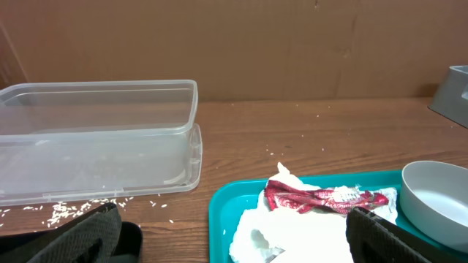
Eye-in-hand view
How far away is the bowl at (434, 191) from the hand's fingertips?
Approx. 36.5 cm
